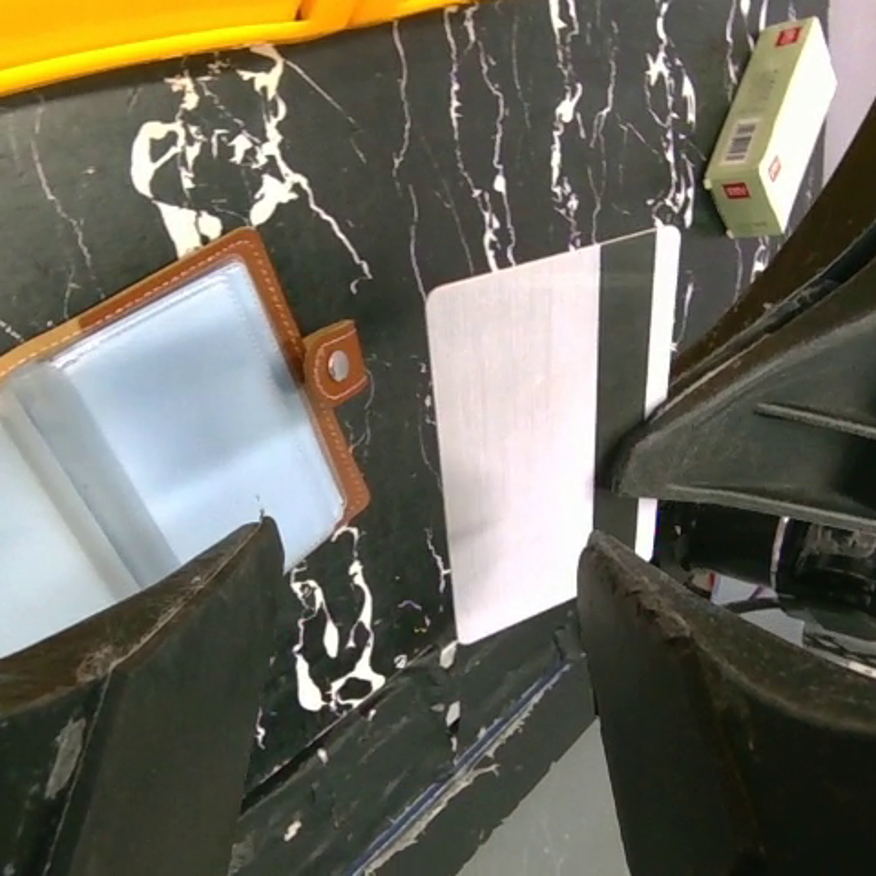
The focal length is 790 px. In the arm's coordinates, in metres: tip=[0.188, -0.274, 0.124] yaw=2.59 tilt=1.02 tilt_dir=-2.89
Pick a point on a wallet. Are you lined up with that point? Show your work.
Wallet: pixel (42, 493)
Spot straight below the gripper: (153, 458)
Offset right in the picture ≈ -0.029 m
Offset up in the picture ≈ -0.005 m
Picture right, in the arm's axes = (cos(yaw), sin(yaw)) = (cos(2.59), sin(2.59)) = (-0.852, 0.524)
Picture up, in the arm's axes = (-sin(yaw), cos(yaw)) = (-0.524, -0.852)
Move = offset right * picture right + offset up * picture up = -0.029 * (-0.852, 0.524) + (-0.005) * (-0.524, -0.852) = (0.027, -0.011) m
New position = tip + move = (0.188, -0.274) + (0.027, -0.011) = (0.215, -0.285) m
Length of the move = sqrt(0.027^2 + (-0.011)^2) = 0.029 m
Lined up (within 0.02 m)? 0.029 >= 0.02, so no
